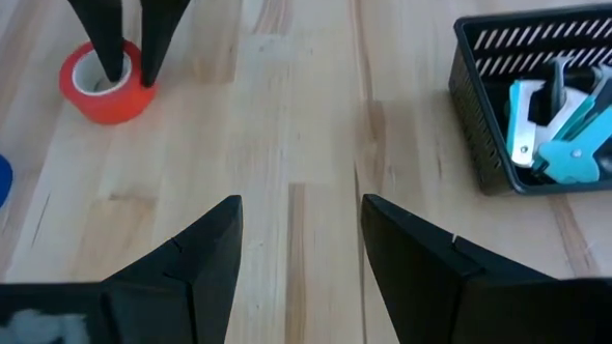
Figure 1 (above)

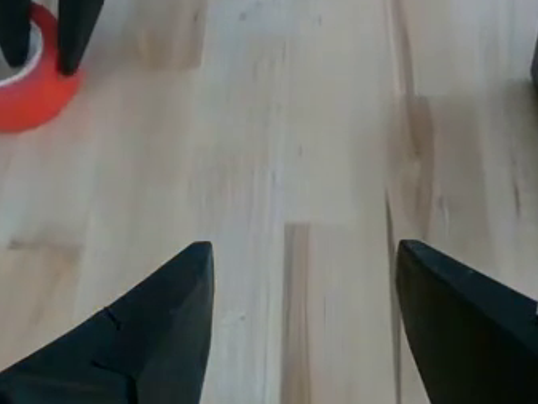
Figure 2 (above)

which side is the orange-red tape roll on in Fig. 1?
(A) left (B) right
A
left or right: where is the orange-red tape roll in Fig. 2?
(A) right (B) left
B
